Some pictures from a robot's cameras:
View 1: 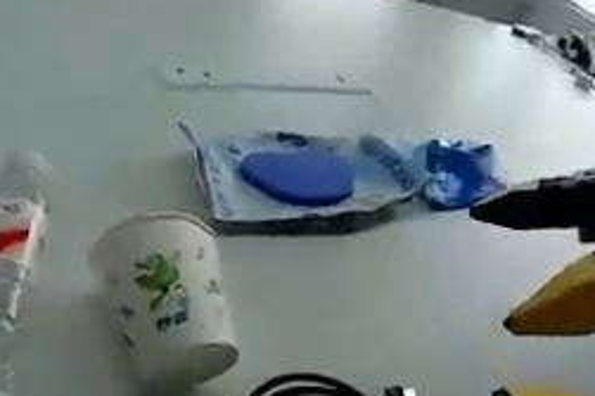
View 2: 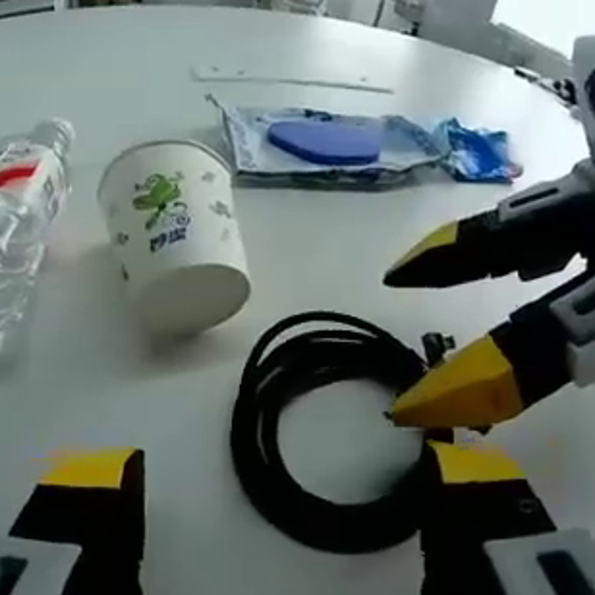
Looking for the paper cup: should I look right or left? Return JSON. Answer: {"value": "left"}
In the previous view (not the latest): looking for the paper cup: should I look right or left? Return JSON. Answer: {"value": "left"}
